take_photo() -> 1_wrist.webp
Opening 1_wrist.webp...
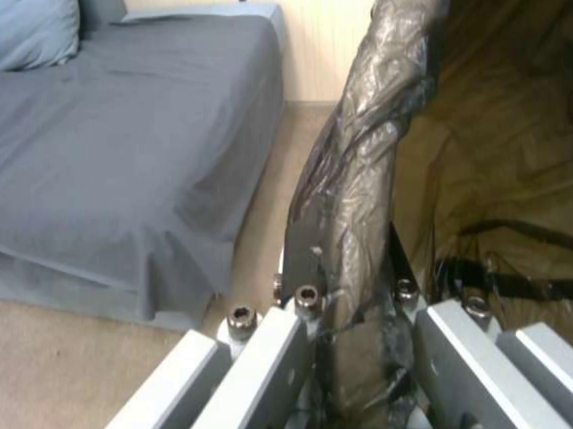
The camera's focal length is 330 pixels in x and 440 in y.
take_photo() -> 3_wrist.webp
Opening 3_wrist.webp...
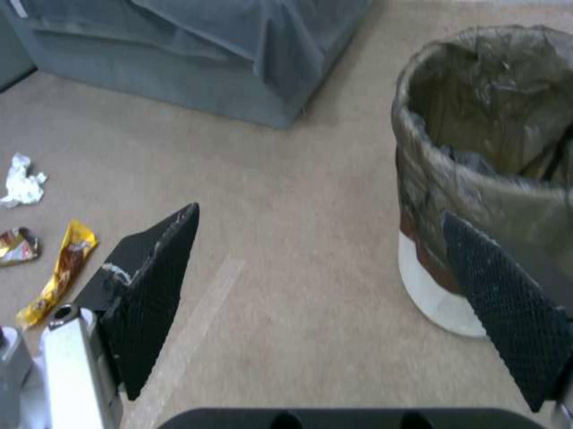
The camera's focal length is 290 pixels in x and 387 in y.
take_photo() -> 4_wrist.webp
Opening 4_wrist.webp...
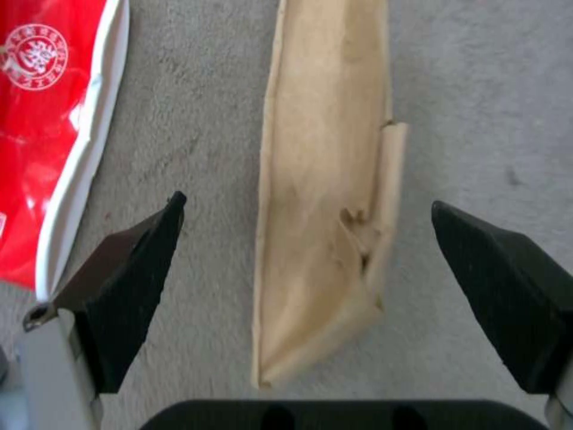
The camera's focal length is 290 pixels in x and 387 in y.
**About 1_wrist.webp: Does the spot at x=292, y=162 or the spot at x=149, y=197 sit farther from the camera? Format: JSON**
{"estimate": "spot at x=292, y=162"}

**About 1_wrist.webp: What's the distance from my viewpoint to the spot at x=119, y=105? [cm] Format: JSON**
{"estimate_cm": 70.1}

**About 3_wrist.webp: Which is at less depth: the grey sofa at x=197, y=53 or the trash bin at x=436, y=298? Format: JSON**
{"estimate": "trash bin"}

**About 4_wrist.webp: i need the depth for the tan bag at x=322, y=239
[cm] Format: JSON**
{"estimate_cm": 15.7}

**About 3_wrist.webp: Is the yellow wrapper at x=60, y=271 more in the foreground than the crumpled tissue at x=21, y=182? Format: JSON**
{"estimate": true}

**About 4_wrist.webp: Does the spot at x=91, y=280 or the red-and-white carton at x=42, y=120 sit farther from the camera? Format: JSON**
{"estimate": "red-and-white carton at x=42, y=120"}

